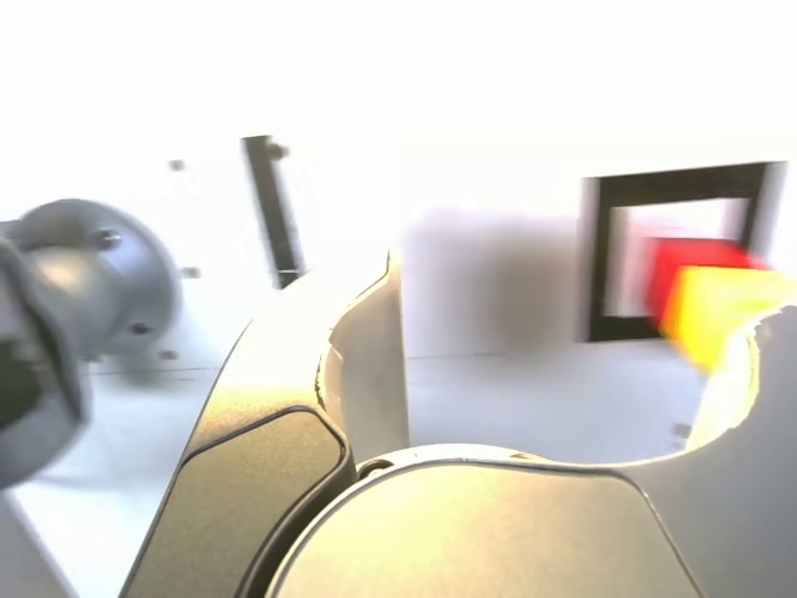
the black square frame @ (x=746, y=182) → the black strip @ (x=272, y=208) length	26.6 centimeters.
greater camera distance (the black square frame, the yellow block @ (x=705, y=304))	The black square frame.
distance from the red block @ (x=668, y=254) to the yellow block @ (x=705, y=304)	4.6 centimeters.
